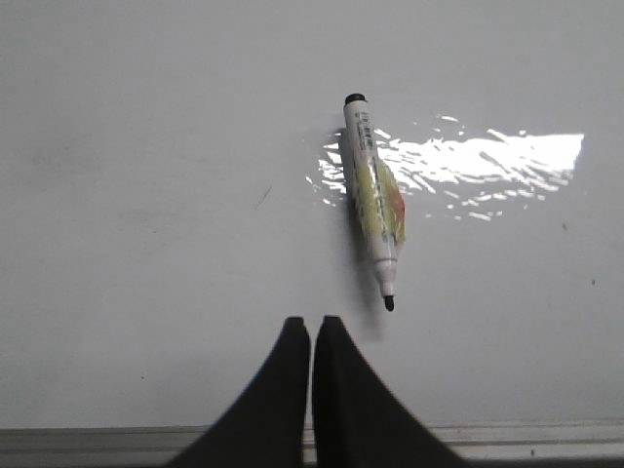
Would the marker remain out ahead of the end effector after it moves 0.06 meters forward?
[A] Yes
[B] No
=> [A] Yes
hmm, the marker... left of my hand or right?
[A] left
[B] right
=> [B] right
